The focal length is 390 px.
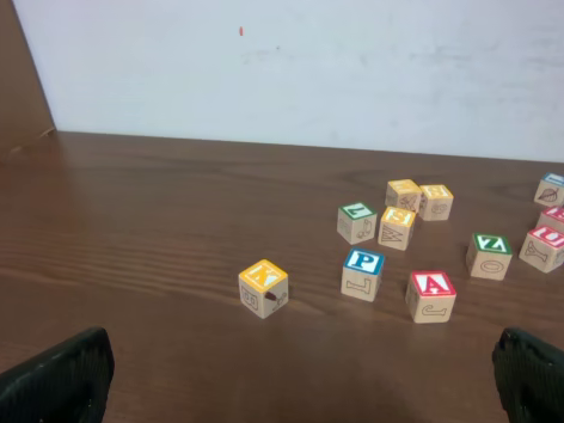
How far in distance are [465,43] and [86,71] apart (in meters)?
0.575

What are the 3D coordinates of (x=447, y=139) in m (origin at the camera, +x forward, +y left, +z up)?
(0.578, -0.252, 0.110)

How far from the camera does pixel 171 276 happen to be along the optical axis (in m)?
0.364

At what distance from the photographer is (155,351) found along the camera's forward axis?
11.51 inches

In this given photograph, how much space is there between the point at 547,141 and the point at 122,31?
65.5 centimetres

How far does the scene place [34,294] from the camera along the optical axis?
0.348 m

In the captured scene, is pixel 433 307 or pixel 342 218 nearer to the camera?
pixel 433 307

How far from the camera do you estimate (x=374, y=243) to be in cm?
39.9

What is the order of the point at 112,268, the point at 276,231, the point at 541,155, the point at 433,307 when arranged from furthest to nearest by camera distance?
the point at 541,155
the point at 276,231
the point at 112,268
the point at 433,307

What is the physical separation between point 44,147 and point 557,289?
0.720 metres

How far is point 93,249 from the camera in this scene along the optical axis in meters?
0.404

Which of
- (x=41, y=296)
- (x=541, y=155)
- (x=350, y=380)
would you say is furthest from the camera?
(x=541, y=155)

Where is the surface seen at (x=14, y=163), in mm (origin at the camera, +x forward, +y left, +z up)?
(587, 393, 71)

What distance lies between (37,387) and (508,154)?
2.115 ft

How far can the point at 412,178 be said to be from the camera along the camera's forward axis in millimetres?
523

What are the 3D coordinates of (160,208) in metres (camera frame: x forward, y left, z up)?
(0.468, 0.143, 0.004)

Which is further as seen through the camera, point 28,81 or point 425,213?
point 28,81

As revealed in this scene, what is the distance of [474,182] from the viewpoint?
1.672 feet

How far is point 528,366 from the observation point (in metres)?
0.079

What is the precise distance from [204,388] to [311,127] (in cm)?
43.8

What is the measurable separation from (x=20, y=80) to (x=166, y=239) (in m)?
0.438

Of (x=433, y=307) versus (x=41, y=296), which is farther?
(x=41, y=296)

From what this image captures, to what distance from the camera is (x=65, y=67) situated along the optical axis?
2.100 ft
